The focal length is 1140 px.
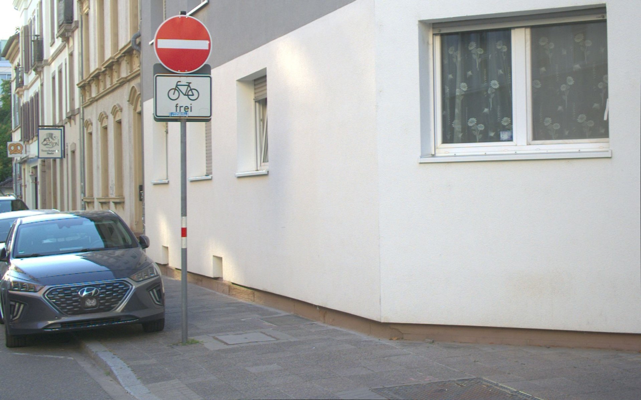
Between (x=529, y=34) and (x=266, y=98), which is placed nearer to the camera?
(x=529, y=34)

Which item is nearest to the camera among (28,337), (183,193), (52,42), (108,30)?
(28,337)

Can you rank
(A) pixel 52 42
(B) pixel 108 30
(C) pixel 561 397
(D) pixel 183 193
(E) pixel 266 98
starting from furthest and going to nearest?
(A) pixel 52 42, (B) pixel 108 30, (D) pixel 183 193, (E) pixel 266 98, (C) pixel 561 397

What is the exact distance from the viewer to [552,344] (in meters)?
10.4

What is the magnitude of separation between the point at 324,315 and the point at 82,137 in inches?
947

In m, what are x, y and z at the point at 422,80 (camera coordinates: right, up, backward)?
(0.99, 1.10, -10.88)

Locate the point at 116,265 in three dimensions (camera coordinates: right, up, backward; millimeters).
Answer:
(-2243, -761, -12669)

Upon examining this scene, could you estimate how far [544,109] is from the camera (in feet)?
35.1

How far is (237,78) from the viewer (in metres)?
16.7

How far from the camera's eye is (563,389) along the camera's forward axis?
891 cm

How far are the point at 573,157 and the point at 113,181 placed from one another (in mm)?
21450

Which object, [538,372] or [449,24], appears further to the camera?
[449,24]

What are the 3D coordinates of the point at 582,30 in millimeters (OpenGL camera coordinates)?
(2426, 1515, -10523)

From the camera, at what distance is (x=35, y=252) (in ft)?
46.9

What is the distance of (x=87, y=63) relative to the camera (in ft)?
112

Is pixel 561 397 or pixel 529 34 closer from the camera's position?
pixel 561 397

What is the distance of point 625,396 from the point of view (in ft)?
28.3

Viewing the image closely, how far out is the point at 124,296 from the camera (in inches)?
487

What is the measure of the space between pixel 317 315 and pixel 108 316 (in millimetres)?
2558

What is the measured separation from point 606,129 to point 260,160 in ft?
22.1

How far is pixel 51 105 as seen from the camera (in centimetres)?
4801

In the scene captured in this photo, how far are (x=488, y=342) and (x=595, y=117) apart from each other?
2293 mm

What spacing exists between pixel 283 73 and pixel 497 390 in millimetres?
6558
